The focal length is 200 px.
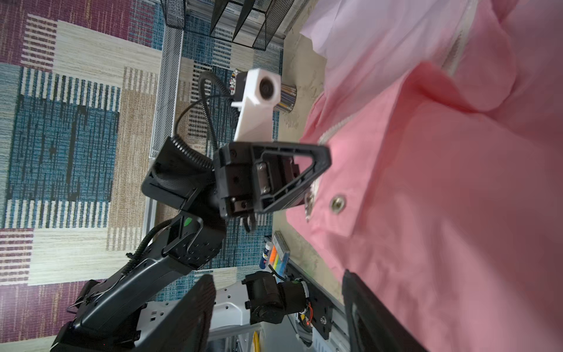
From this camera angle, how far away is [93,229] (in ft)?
1.904

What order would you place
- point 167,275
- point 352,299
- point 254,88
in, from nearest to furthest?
1. point 352,299
2. point 254,88
3. point 167,275

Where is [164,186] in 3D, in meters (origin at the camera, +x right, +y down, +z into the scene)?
(-0.133, 0.014, 0.231)

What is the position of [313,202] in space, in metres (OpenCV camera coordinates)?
(0.029, 0.023, 0.166)

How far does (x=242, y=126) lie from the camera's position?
0.215m

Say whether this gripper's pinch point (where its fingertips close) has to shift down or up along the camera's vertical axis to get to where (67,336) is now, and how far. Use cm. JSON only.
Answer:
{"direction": "down", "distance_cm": 15.2}

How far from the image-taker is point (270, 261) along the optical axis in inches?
25.76

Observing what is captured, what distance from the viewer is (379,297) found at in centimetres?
18.2

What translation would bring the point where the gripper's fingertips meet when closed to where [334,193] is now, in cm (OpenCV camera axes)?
(4.3, -3.7, 5.5)

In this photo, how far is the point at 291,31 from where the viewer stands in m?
0.688

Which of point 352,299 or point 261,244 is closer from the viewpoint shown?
point 352,299

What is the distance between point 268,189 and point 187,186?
10.8cm

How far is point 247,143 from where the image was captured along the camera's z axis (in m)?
0.193

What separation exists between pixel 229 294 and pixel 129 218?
1.442ft

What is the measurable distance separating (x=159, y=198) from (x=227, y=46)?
0.681m

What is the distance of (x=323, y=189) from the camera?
158 mm

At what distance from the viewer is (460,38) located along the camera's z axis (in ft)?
0.663

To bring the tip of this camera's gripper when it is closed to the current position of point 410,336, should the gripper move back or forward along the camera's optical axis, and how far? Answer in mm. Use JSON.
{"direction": "back", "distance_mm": 35}

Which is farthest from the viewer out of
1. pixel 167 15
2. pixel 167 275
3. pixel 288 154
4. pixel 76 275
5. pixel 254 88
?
pixel 76 275

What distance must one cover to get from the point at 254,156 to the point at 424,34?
0.822 ft

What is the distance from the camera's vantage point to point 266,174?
0.192 m

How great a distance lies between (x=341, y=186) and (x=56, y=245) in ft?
2.611

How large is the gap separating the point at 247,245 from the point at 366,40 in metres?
0.688

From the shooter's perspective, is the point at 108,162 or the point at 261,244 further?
the point at 261,244

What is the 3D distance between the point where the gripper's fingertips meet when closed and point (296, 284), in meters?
0.415

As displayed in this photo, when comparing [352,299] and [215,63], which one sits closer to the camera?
[352,299]

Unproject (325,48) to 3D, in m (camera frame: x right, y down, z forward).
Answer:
(0.086, -0.217, 0.367)
